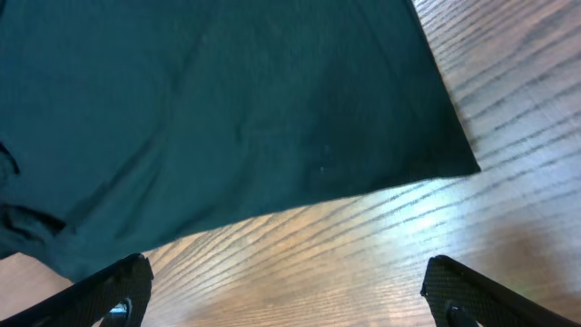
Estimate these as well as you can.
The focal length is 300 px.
[INFO] remaining stroke from the jaw tips to the black fabric located at (202,113) (cm): 13.0
[INFO] TCP lateral offset to the black fabric located at (202,113) (cm; positive means left): 6.1
[INFO] Vertical direction from the gripper's centerline to the black fabric located at (202,113) in wrist view: up
